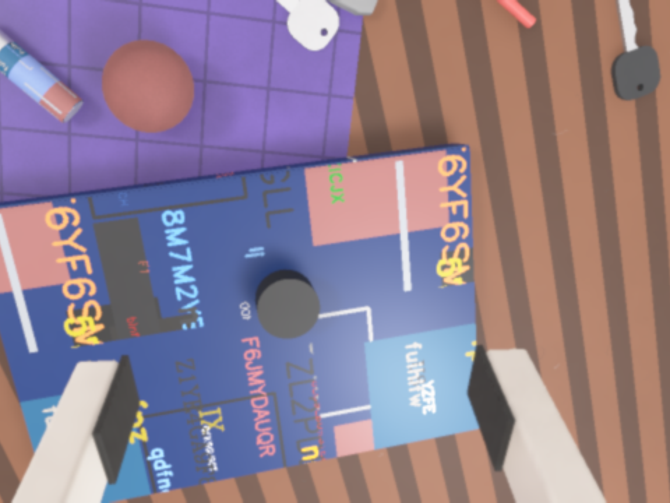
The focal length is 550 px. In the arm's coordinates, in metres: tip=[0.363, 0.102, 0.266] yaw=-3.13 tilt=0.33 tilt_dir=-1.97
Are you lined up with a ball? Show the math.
Ball: at (147, 85)
Spot straight below the gripper: (253, 213)
Gap right in the image ≈ -0.042 m
Gap up in the image ≈ 0.059 m
Image right, in the arm's axes = (cos(yaw), sin(yaw)) = (cos(-3.13), sin(-3.13)) = (-1.000, -0.012)
Image up, in the arm's axes = (-sin(yaw), cos(yaw)) = (0.012, -1.000)
Move = gap right × image right + gap up × image up = -0.042 × (-1.000, -0.012) + 0.059 × (0.012, -1.000) = (0.043, -0.058) m
Target = tip + move = (0.363, 0.102) + (0.043, -0.058) = (0.406, 0.044) m
Distance to move = √(0.043² + (-0.058)²) = 0.072 m
Lined up (within 0.02 m)? 0.072 ≥ 0.02, so no
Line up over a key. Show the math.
Key: at (310, 21)
Spot straight below the gripper: (253, 213)
Gap right in the image ≈ 0.032 m
Gap up in the image ≈ 0.090 m
Image right, in the arm's axes = (cos(yaw), sin(yaw)) = (cos(-3.13), sin(-3.13)) = (-1.000, -0.012)
Image up, in the arm's axes = (-sin(yaw), cos(yaw)) = (0.012, -1.000)
Move = gap right × image right + gap up × image up = 0.032 × (-1.000, -0.012) + 0.090 × (0.012, -1.000) = (-0.031, -0.090) m
Target = tip + move = (0.363, 0.102) + (-0.031, -0.090) = (0.332, 0.012) m
Distance to move = √((-0.031)² + (-0.090)²) = 0.095 m
Already lined up (within 0.02 m)? 0.095 ≥ 0.02, so no
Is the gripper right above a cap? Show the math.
Cap: at (286, 303)
Spot straight below the gripper: (253, 213)
Gap right in the image ≈ 0.013 m
Gap up in the image ≈ -0.042 m
Image right, in the arm's axes = (cos(yaw), sin(yaw)) = (cos(-3.13), sin(-3.13)) = (-1.000, -0.012)
Image up, in the arm's axes = (-sin(yaw), cos(yaw)) = (0.012, -1.000)
Move = gap right × image right + gap up × image up = 0.013 × (-1.000, -0.012) + (-0.042) × (0.012, -1.000) = (-0.014, 0.042) m
Target = tip + move = (0.363, 0.102) + (-0.014, 0.042) = (0.349, 0.144) m
Distance to move = √((-0.014)² + 0.042²) = 0.044 m
Lined up (within 0.02 m)? 0.044 ≥ 0.02, so no
